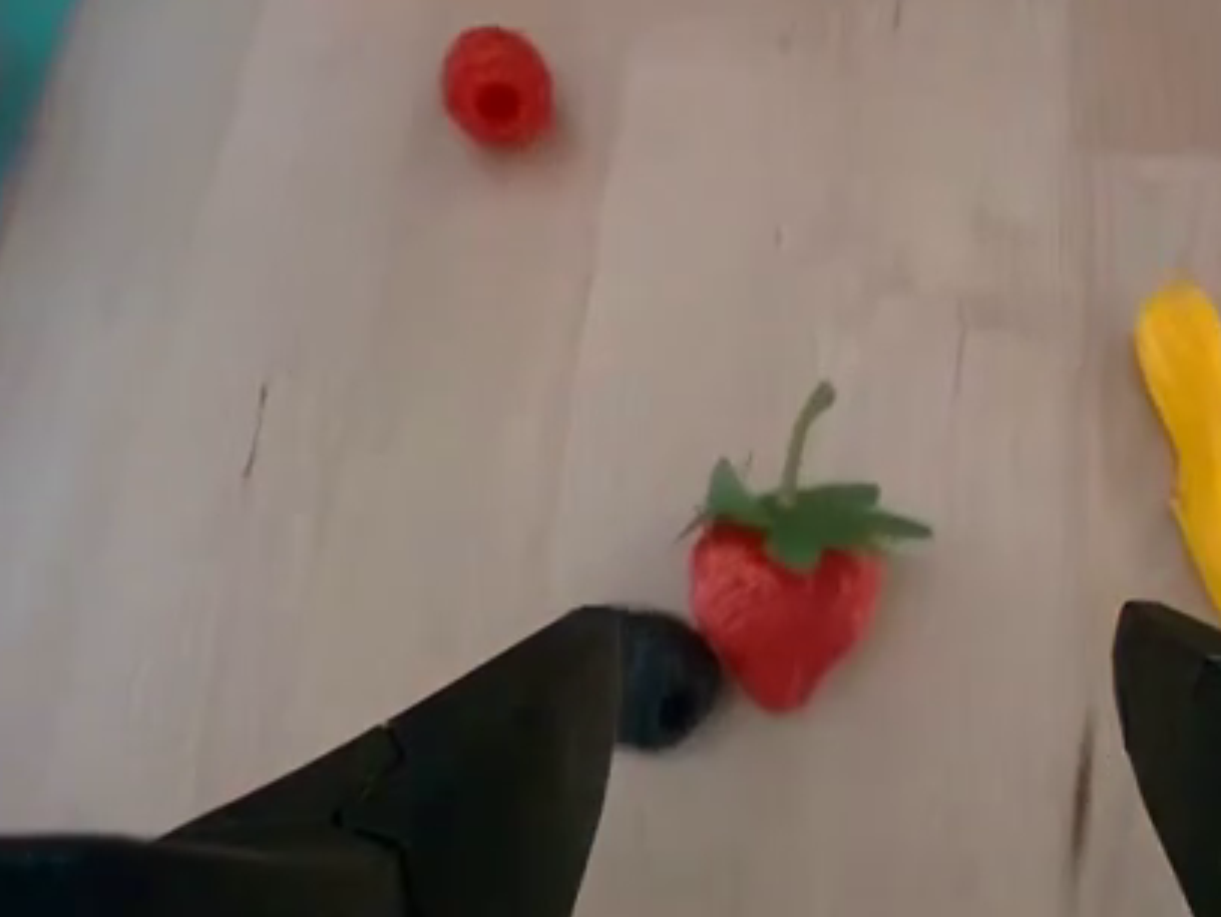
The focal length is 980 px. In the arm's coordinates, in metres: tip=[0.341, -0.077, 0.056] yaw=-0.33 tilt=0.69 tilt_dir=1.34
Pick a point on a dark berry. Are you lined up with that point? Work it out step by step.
Dark berry: at (663, 677)
Going straight down, the gripper lands at: (850, 721)
Gap right in the picture ≈ -0.030 m
Gap up in the picture ≈ 0.005 m
Picture right, in the arm's axes = (cos(yaw), sin(yaw)) = (cos(-0.33), sin(-0.33)) = (0.946, -0.324)
Picture up, in the arm's axes = (-sin(yaw), cos(yaw)) = (0.324, 0.946)
Move = gap right × picture right + gap up × picture up = -0.030 × (0.946, -0.324) + 0.005 × (0.324, 0.946) = (-0.027, 0.014) m
Goal = tip + move = (0.341, -0.077) + (-0.027, 0.014) = (0.314, -0.063) m
Distance to move = √((-0.027)² + 0.014²) = 0.030 m
Lined up (within 0.02 m)? 0.030 ≥ 0.02, so no
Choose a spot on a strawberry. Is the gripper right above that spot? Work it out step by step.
Strawberry: at (783, 578)
Going straight down, the gripper lands at: (850, 721)
Gap right in the picture ≈ -0.010 m
Gap up in the picture ≈ 0.019 m
Picture right, in the arm's axes = (cos(yaw), sin(yaw)) = (cos(-0.33), sin(-0.33)) = (0.946, -0.324)
Picture up, in the arm's axes = (-sin(yaw), cos(yaw)) = (0.324, 0.946)
Move = gap right × picture right + gap up × picture up = -0.010 × (0.946, -0.324) + 0.019 × (0.324, 0.946) = (-0.003, 0.021) m
Goal = tip + move = (0.341, -0.077) + (-0.003, 0.021) = (0.338, -0.056) m
Distance to move = √((-0.003)² + 0.021²) = 0.021 m
Lined up (within 0.02 m)? 0.021 ≥ 0.02, so no
